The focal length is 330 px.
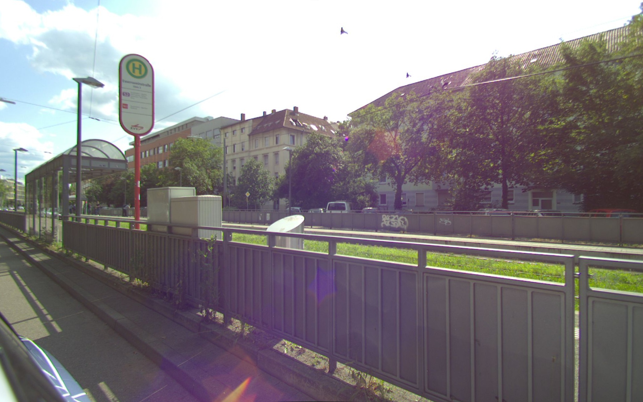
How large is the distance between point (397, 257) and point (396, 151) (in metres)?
20.8

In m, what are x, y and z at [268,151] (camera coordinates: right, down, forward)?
(-9.01, -8.69, 62.20)

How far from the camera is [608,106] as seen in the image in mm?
18172

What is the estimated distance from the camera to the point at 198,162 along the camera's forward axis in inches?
2038

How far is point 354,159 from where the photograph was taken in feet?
99.0

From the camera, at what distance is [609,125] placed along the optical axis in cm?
1795

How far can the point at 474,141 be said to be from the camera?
21.8 meters

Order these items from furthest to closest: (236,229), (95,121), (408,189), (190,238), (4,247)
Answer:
(408,189) → (95,121) → (4,247) → (190,238) → (236,229)

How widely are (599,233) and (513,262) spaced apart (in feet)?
9.84

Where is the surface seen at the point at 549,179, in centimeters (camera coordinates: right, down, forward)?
(1347, -114, 1931)

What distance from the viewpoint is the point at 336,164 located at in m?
33.1

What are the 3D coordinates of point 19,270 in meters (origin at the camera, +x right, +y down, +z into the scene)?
(-7.04, 1.62, 7.91)

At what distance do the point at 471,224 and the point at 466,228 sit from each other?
0.24 metres

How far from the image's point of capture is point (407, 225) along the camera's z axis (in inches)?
573

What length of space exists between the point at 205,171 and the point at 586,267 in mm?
52913

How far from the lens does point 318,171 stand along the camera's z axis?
34.0 m

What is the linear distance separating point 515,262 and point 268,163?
5622 cm

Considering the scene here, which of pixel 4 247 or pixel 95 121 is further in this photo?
pixel 95 121

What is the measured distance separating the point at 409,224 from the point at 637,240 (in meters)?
7.12

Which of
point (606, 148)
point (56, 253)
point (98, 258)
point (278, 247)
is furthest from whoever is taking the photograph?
point (606, 148)

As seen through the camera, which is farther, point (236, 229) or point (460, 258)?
point (460, 258)

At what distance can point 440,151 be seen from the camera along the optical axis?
25756mm

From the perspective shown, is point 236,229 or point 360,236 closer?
point 236,229
